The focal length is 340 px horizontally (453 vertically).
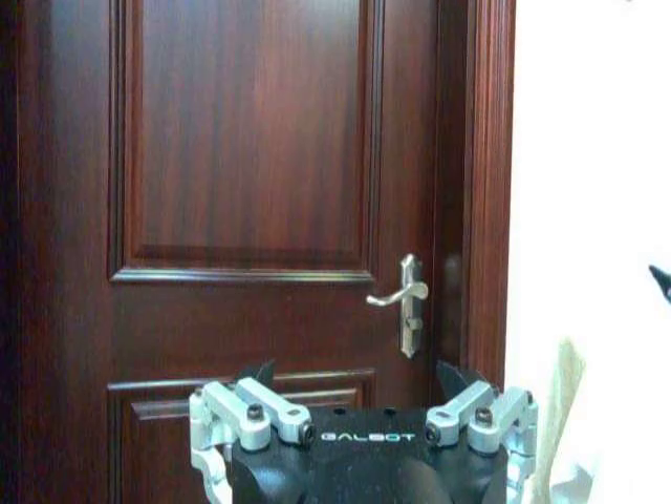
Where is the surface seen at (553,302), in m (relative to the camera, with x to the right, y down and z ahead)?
(0.383, 0.069, 0.615)

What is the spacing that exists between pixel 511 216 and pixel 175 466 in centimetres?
65.0

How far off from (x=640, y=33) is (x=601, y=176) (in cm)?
22.5

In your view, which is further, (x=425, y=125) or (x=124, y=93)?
(x=425, y=125)

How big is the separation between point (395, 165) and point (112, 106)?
47.5cm

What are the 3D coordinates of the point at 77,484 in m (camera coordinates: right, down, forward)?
(-0.408, 0.271, 0.529)

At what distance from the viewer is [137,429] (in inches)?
21.57

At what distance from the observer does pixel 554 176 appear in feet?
2.020

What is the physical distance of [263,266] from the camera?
59.3cm

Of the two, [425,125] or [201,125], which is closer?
[201,125]

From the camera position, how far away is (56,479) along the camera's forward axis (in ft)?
1.711

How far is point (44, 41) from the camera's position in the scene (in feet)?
1.670

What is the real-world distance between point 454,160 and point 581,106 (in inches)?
9.97

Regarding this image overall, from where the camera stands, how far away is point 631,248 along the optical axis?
25.70 inches

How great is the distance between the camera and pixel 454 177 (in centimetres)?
60.8

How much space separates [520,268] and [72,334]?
28.95 inches

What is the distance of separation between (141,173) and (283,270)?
0.834 ft

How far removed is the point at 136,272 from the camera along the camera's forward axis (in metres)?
0.545

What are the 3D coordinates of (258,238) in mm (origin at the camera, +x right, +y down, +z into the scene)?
(-141, -17, 591)

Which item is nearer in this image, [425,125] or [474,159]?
[474,159]

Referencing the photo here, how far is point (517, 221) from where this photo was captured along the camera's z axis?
0.600 meters
